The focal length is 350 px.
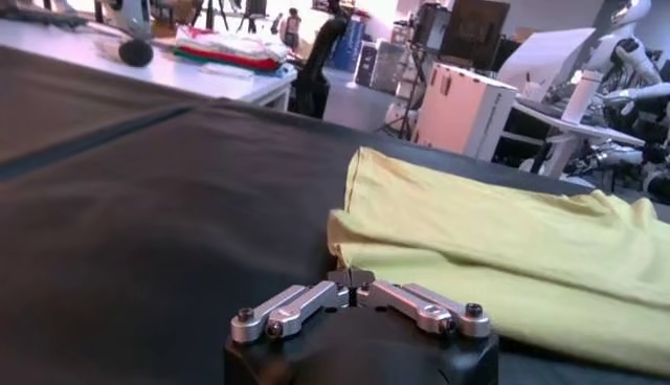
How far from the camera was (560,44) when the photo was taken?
2200 millimetres

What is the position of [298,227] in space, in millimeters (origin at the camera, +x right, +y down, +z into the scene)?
(-33, 30, 312)

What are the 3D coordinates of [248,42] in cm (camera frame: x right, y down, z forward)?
(-23.8, -41.6, 94.2)

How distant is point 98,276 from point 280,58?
83.3cm

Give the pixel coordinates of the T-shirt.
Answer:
[503,251]

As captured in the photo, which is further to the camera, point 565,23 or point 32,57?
point 565,23

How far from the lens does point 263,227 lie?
299 mm

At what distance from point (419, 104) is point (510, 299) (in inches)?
154.21

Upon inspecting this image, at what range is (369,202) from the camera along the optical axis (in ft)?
1.217

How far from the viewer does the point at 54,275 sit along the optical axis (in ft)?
0.672

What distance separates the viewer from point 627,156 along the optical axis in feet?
6.502

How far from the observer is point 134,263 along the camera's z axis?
0.749ft

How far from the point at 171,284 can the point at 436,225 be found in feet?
0.819

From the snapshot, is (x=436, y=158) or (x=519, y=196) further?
(x=436, y=158)

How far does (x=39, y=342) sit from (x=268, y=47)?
900 millimetres

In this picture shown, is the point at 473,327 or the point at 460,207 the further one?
the point at 460,207

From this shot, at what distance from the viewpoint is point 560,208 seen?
46.9 cm

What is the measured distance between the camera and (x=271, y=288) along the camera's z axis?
0.236m
